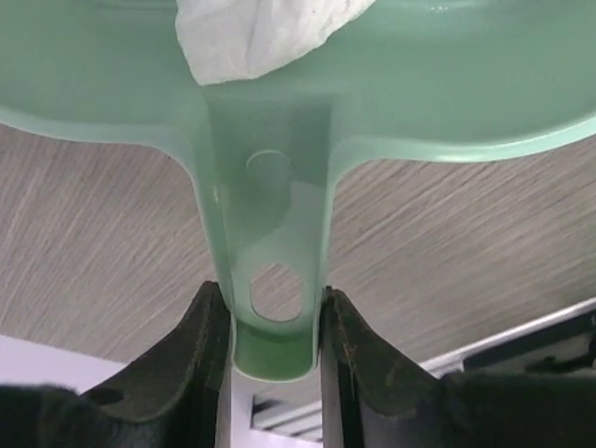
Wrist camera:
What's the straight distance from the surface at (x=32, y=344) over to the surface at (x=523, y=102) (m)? Somewhere around 0.311 m.
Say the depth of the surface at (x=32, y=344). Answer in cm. That's 31.1 cm.
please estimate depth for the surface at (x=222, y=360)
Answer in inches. Roughly 3.8 in.
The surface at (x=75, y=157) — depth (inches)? Roughly 6.7 in.
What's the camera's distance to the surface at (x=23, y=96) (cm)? The camera is 8.9 cm from the surface at (x=23, y=96).
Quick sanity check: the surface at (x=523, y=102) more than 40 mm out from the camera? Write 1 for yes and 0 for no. 1
